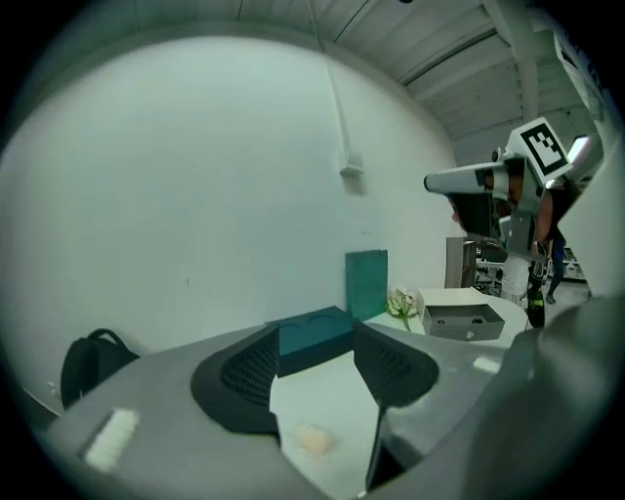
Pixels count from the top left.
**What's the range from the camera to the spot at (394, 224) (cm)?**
60.9 cm.

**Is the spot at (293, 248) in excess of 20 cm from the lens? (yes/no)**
Yes.

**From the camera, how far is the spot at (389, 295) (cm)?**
51.8 cm.

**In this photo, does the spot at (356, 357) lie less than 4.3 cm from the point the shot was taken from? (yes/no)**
No.

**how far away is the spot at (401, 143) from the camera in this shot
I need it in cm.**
66.6 cm.

